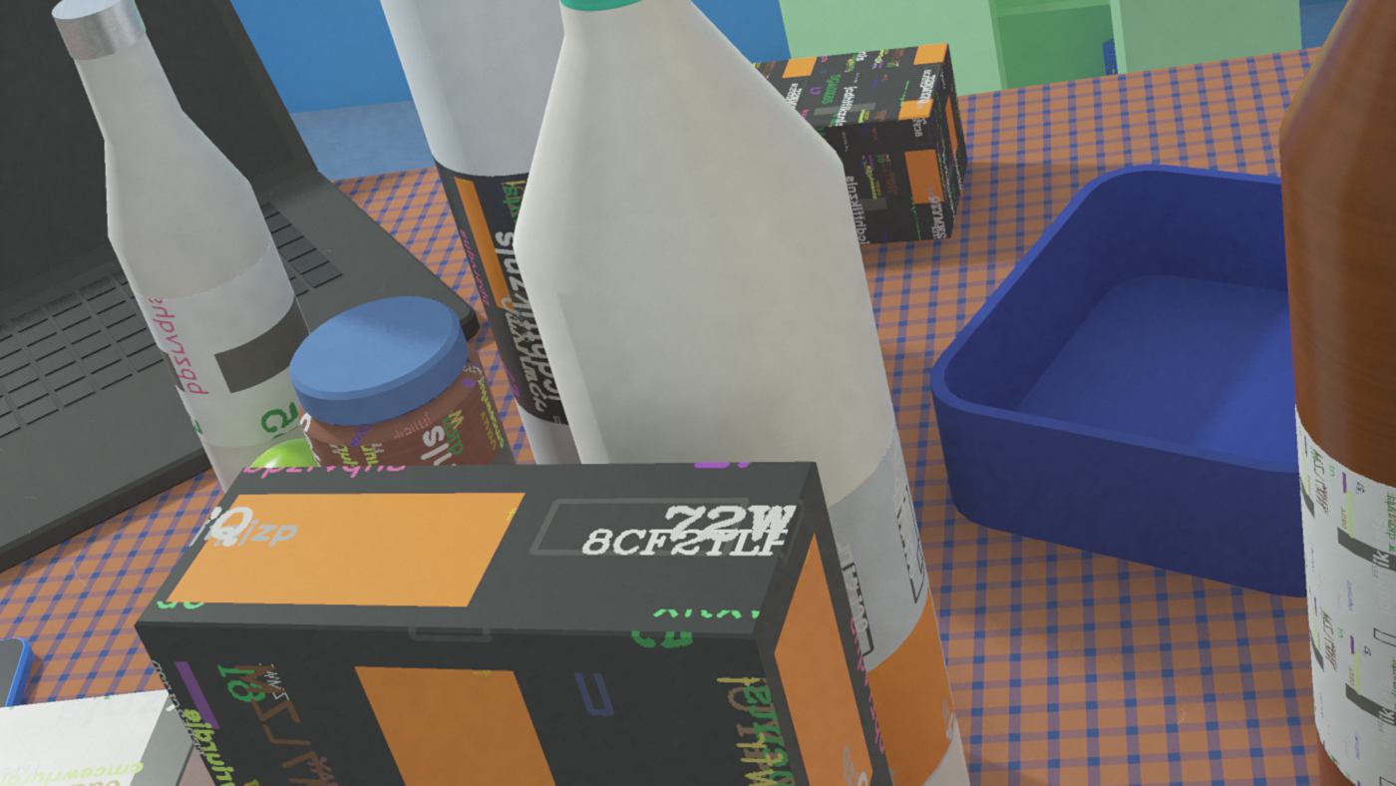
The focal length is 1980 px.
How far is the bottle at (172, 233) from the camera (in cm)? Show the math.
True span ~ 5.8 cm
Edge pixels: (119, 258), (254, 197)
Span in pixels = sqrt((254 - 119)**2 + (258 - 197)**2) = 148 px
Depth = focal length * true span / span in pixels = 1980 * 5.8 / 148 = 77.6 cm
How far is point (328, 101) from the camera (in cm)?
353.9
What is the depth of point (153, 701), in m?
0.649
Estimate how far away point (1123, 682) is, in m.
0.662
